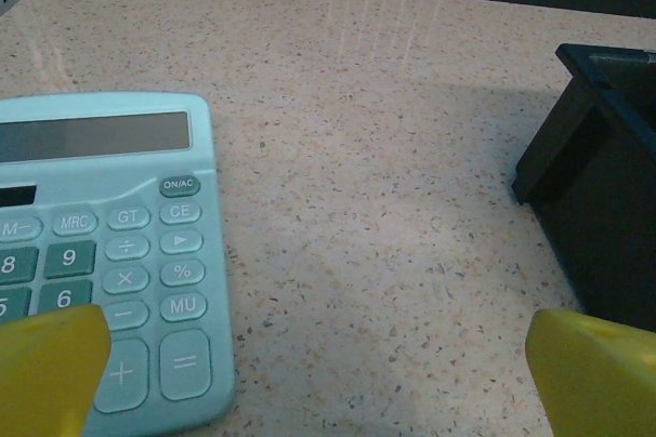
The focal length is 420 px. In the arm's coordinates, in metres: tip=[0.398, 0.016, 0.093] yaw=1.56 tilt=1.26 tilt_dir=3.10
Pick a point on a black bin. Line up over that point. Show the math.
Black bin: at (587, 167)
Spot straight below the gripper: (292, 430)
Error right in the image ≈ 0.128 m
Error up in the image ≈ 0.098 m
Image right, in the arm's axes = (cos(yaw), sin(yaw)) = (cos(1.56), sin(1.56)) = (0.011, 1.000)
Image up, in the arm's axes = (-sin(yaw), cos(yaw)) = (-1.000, 0.011)
Move = error right × image right + error up × image up = 0.128 × (0.011, 1.000) + 0.098 × (-1.000, 0.011) = (-0.097, 0.129) m
Goal = tip + move = (0.398, 0.016) + (-0.097, 0.129) = (0.301, 0.145) m
Distance to move = √((-0.097)² + 0.129²) = 0.161 m
Lined up before moving (within 0.02 m)? 0.161 ≥ 0.02, so no
